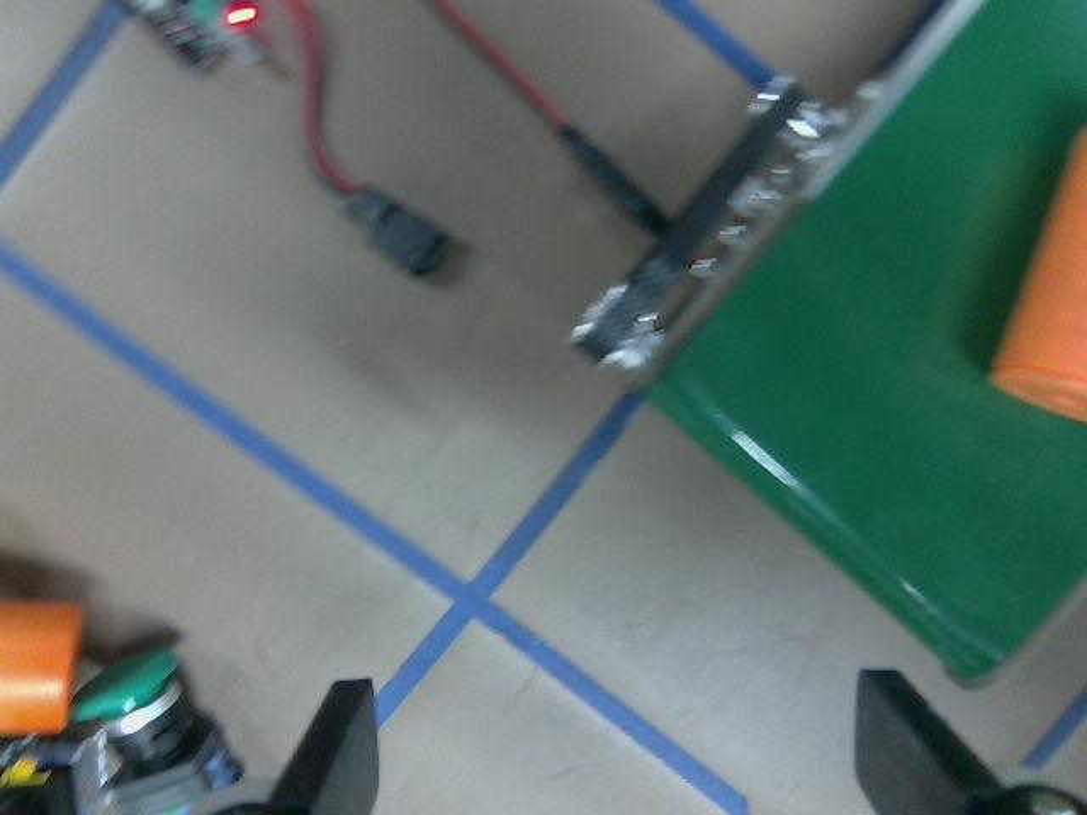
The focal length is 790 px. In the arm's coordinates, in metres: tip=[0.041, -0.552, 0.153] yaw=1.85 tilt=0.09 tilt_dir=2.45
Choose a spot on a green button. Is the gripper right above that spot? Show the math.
Green button: at (129, 683)
Going straight down, the gripper lands at: (553, 528)
Gap right in the image ≈ -0.158 m
Gap up in the image ≈ -0.045 m
Image right, in the arm's axes = (cos(yaw), sin(yaw)) = (cos(1.85), sin(1.85)) = (-0.276, 0.961)
Image up, in the arm's axes = (-sin(yaw), cos(yaw)) = (-0.961, -0.276)
Move = gap right × image right + gap up × image up = -0.158 × (-0.276, 0.961) + (-0.045) × (-0.961, -0.276) = (0.087, -0.139) m
Target = tip + move = (0.041, -0.552) + (0.087, -0.139) = (0.128, -0.691) m
Length of the move = √(0.087² + (-0.139)²) = 0.164 m
Lined up (within 0.02 m)? 0.164 ≥ 0.02, so no
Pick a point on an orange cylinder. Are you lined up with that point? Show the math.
Orange cylinder: at (39, 632)
Going straight down, the gripper lands at: (553, 528)
Gap right in the image ≈ -0.183 m
Gap up in the image ≈ -0.022 m
Image right, in the arm's axes = (cos(yaw), sin(yaw)) = (cos(1.85), sin(1.85)) = (-0.276, 0.961)
Image up, in the arm's axes = (-sin(yaw), cos(yaw)) = (-0.961, -0.276)
Move = gap right × image right + gap up × image up = -0.183 × (-0.276, 0.961) + (-0.022) × (-0.961, -0.276) = (0.072, -0.170) m
Target = tip + move = (0.041, -0.552) + (0.072, -0.170) = (0.113, -0.722) m
Length of the move = √(0.072² + (-0.170)²) = 0.185 m
Lined up (within 0.02 m)? 0.185 ≥ 0.02, so no
